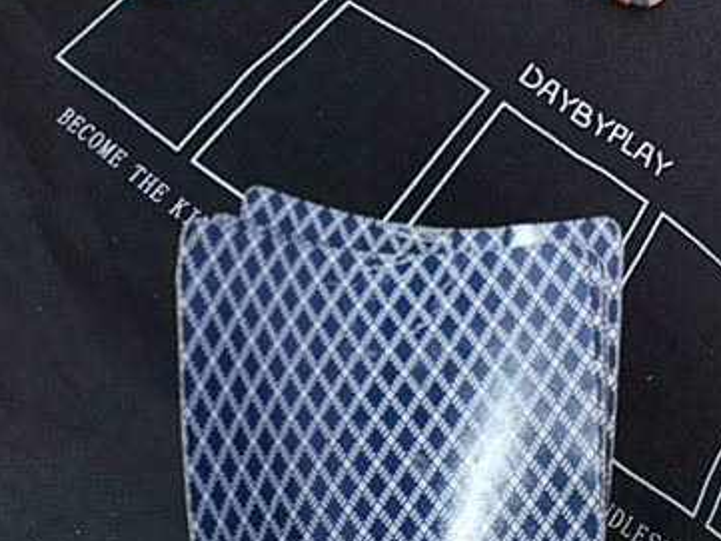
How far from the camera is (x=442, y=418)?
0.271 feet

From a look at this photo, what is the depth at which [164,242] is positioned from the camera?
22.9 cm

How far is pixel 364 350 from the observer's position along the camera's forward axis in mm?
84

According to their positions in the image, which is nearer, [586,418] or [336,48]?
[586,418]

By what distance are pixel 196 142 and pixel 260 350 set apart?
0.571 feet

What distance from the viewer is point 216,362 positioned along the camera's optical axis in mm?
83

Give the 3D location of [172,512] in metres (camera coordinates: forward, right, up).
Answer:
(0.203, -0.061, -0.077)

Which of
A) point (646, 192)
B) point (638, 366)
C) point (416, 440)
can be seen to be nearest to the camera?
point (416, 440)

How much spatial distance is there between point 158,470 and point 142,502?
0.01 m

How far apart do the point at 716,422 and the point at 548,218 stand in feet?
0.33

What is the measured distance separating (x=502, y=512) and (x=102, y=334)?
0.17 m

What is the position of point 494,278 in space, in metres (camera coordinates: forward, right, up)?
(0.087, 0.017, -0.001)

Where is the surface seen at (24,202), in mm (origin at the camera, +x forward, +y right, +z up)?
(229, -123, 24)

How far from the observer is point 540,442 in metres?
0.08

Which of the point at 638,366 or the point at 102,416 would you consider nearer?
the point at 102,416

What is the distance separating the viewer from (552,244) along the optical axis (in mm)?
88

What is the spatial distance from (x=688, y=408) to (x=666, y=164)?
0.326ft

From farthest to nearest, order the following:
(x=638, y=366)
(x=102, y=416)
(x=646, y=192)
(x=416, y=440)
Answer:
(x=646, y=192)
(x=638, y=366)
(x=102, y=416)
(x=416, y=440)

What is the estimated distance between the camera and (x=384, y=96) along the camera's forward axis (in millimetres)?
253

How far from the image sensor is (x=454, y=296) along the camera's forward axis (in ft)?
0.28

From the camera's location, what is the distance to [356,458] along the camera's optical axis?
8.1cm

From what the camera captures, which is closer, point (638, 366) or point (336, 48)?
point (638, 366)
